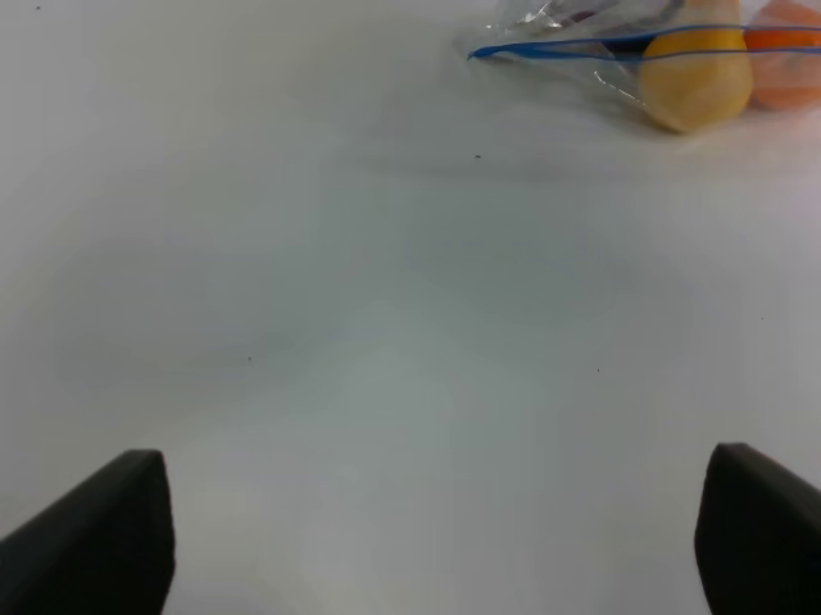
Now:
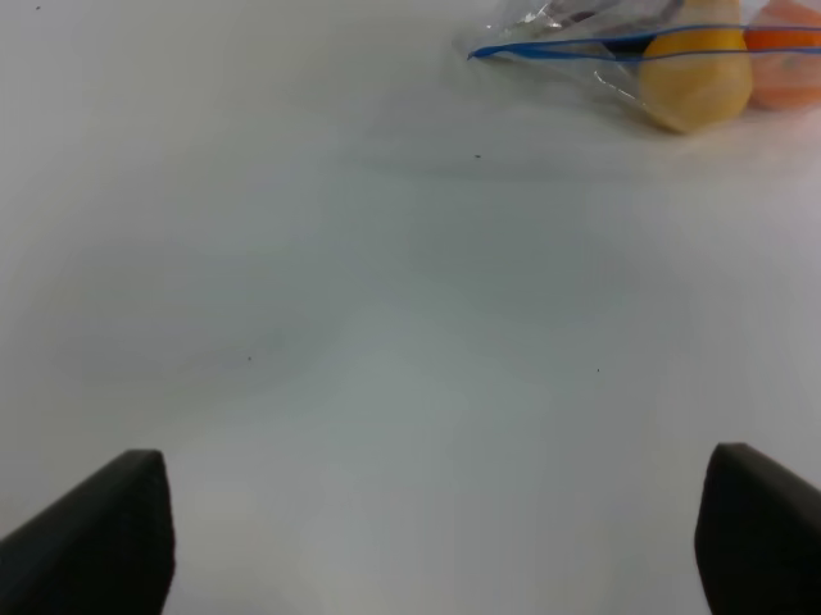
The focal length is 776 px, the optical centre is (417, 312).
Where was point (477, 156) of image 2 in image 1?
[477, 156]
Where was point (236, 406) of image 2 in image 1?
[236, 406]
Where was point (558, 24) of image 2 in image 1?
[558, 24]
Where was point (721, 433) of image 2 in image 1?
[721, 433]
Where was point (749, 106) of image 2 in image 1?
[749, 106]
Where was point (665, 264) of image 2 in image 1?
[664, 264]
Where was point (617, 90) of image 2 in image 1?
[617, 90]
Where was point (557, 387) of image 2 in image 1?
[556, 387]
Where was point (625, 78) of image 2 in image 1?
[625, 78]
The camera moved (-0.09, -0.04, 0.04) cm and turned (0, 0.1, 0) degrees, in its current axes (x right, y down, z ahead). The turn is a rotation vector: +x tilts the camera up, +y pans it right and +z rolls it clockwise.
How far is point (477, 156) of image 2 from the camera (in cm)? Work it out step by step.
Same point in image 1: (477, 156)
Lens distortion: small
Corrected for the turn = (477, 156) rotated by (0, -0.1, 0) degrees = (476, 156)
Parallax in x = 476 - 477 = -1 px, too small to triangulate
Estimated depth ≈ 45.4 cm
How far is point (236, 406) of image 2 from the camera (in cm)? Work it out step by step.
Same point in image 1: (236, 406)
Lens distortion: small
Corrected for the turn = (236, 406) rotated by (0, -0.1, 0) degrees = (235, 406)
Parallax in x = 235 - 236 = -1 px, too small to triangulate
Estimated depth ≈ 34.6 cm
